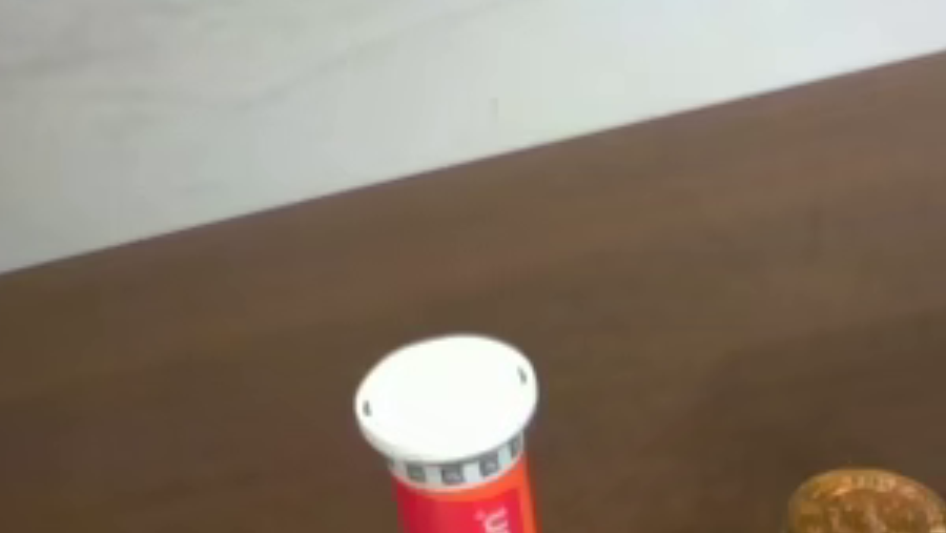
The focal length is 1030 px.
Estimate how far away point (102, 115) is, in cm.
58.6
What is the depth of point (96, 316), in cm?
55.0
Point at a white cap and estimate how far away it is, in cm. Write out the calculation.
Location: (449, 392)
Endpoints: (358, 421), (535, 377)
Size in pixels = √((535 - 358)² + (421 - 377)²) = 182 px
True size ≈ 3.2 cm
Depth = focal length · true size / size in pixels = 1030 · 3.2 / 182 = 18.1 cm
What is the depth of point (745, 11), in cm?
60.0
